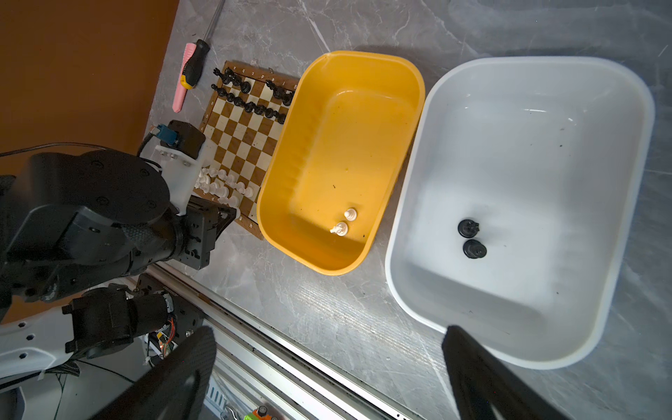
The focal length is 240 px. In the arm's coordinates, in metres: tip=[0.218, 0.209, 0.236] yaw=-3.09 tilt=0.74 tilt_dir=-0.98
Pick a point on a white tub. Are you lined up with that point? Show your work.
White tub: pixel (545, 65)
Spot straight below the gripper: (393, 279)
Offset right in the image: about 0.139 m
Offset up in the image: about 0.178 m
Image right, in the arm's axes = (cos(yaw), sin(yaw)) = (cos(-3.09), sin(-3.09)) = (-0.999, -0.052)
Image up, in the arm's axes = (-sin(yaw), cos(yaw)) = (0.052, -0.999)
Move = offset right * image right + offset up * image up = 0.139 * (-0.999, -0.052) + 0.178 * (0.052, -0.999) = (-0.130, -0.185) m
Target = tip + move = (0.218, 0.209) + (-0.130, -0.185) = (0.088, 0.024) m
Distance to move = sqrt((-0.130)^2 + (-0.185)^2) = 0.226 m
Lined up (within 0.02 m)? 0.226 >= 0.02, so no
